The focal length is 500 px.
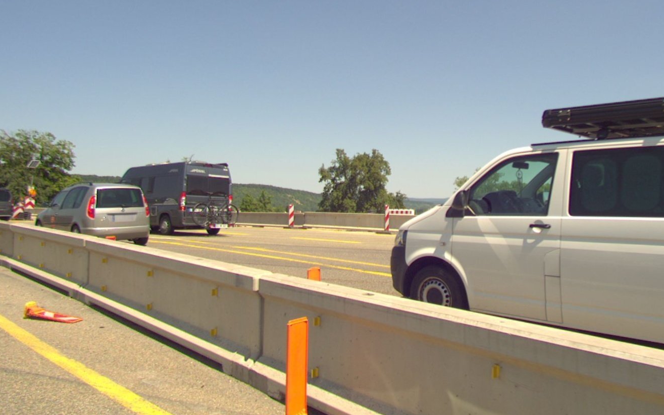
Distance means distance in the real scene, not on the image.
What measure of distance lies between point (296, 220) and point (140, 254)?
1419 cm

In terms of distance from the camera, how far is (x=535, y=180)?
5.28 m

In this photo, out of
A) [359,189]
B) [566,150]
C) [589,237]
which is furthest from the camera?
[359,189]

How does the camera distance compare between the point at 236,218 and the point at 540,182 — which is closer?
the point at 540,182

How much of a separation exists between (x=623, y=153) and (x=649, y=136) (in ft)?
0.84

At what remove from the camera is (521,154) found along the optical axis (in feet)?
15.7

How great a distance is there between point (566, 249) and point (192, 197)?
1409cm

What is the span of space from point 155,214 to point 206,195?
14.2ft

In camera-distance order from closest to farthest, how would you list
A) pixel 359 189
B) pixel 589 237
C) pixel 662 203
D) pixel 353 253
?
pixel 662 203, pixel 589 237, pixel 353 253, pixel 359 189

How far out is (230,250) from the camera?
13023 mm

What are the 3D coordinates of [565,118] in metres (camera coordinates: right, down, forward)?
(2.14, -0.79, 4.43)

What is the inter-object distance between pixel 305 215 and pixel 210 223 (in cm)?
928

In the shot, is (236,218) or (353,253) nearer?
(353,253)

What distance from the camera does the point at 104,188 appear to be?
12.4 metres

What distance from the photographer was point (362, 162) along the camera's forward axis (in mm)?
70222

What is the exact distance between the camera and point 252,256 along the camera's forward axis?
11777 millimetres

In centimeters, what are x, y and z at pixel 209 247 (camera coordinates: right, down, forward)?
(-321, 101, 1367)

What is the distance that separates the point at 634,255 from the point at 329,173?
6913 cm

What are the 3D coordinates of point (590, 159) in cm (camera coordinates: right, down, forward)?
(225, -41, 421)

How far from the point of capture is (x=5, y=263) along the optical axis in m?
9.60

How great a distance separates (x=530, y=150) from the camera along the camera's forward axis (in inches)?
182

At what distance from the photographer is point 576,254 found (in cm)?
414

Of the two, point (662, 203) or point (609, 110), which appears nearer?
point (662, 203)
